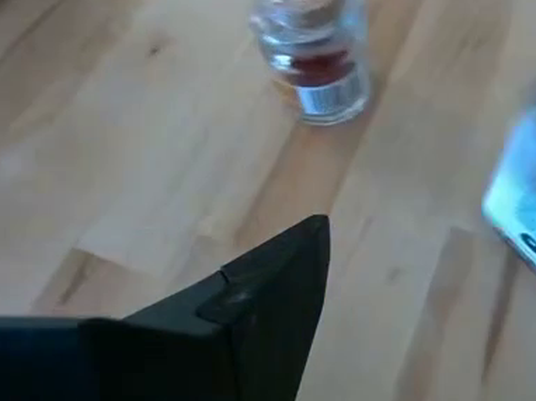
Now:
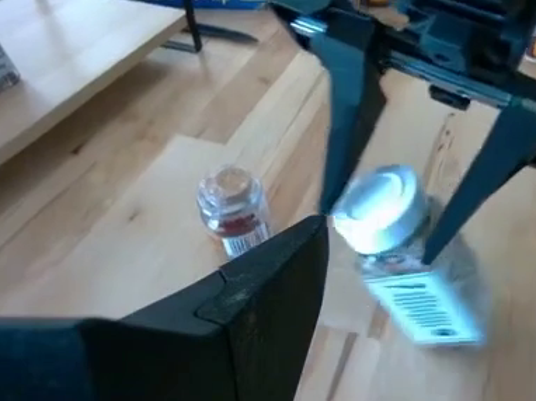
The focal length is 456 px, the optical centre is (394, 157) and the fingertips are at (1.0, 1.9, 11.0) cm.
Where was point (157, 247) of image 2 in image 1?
[197, 97]
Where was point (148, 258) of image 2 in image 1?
[184, 113]
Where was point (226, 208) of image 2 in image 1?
[305, 33]
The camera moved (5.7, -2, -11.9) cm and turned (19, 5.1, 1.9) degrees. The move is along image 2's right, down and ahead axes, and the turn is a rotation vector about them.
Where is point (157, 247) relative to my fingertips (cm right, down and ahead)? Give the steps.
Same point in image 1: (197, 97)
Lens distortion: small, but the parallax is too slight for a reliable depth
Estimated depth ≈ 30.8 cm
Right of the camera ≈ -16.2 cm
Down from the camera ≈ 6.1 cm
From the fingertips = (right, down, depth) - fingertips = (-16.2, 6.1, 30.8) - (1.0, 1.9, 11.0) = (-17.2, 4.2, 19.8) cm
Between the fingers? no
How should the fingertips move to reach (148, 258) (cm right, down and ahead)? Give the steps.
Same point in image 1: (184, 113)
Lens distortion: small, but the parallax is too slight for a reliable depth
Estimated depth ≈ 30.1 cm
Right of the camera ≈ -16.5 cm
Down from the camera ≈ 6.7 cm
From the fingertips = (right, down, depth) - fingertips = (-16.5, 6.7, 30.1) - (1.0, 1.9, 11.0) = (-17.5, 4.8, 19.1) cm
Between the fingers? no
